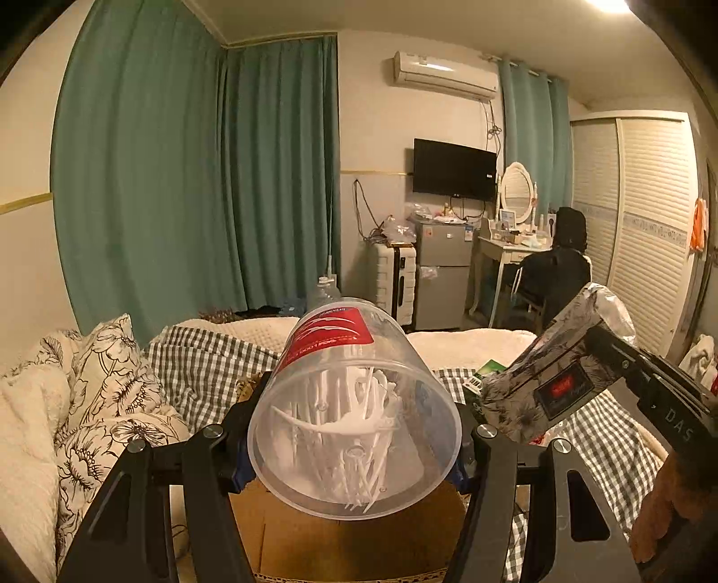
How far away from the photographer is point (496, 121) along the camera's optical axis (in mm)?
1723

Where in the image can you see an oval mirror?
(516, 193)

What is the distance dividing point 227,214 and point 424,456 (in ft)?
7.356

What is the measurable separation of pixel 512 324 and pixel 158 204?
2.577 meters

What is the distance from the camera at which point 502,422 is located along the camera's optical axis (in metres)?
0.160

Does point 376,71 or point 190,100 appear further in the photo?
point 376,71

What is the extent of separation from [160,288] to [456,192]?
6.874 feet

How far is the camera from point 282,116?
1728 mm

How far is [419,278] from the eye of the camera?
184.6 cm

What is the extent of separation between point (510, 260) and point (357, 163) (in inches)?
52.93

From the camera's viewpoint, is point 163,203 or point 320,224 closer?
point 163,203

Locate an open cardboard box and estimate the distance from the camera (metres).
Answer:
[350, 543], 0.247 metres

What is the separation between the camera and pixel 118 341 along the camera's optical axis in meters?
0.283

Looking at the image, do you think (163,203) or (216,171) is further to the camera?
(216,171)

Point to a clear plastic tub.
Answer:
(354, 422)

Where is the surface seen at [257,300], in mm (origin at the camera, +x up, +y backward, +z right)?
(56, -2300, -783)

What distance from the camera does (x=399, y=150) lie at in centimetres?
184.2

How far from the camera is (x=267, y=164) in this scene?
187.8cm

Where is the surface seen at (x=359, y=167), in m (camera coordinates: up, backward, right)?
(1.059, -1.904, 0.082)

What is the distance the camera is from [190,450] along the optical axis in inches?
2.67
